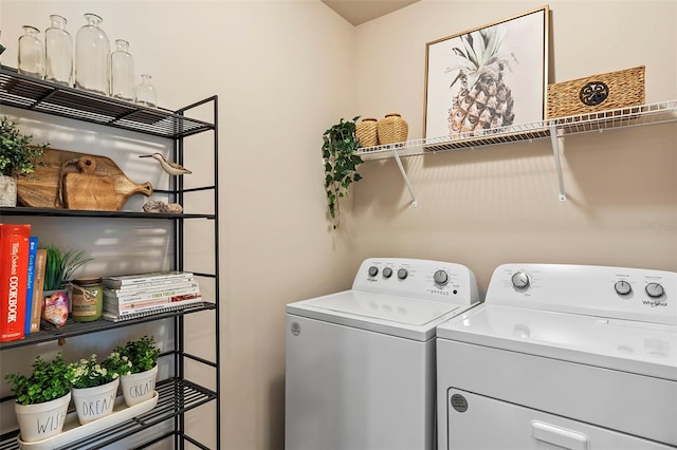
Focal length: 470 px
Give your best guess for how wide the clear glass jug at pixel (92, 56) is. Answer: 8.6 centimetres
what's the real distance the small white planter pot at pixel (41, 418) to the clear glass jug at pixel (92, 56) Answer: 87.3 centimetres
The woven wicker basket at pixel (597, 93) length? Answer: 31.0 centimetres
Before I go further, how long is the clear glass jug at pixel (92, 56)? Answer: 19.7 centimetres
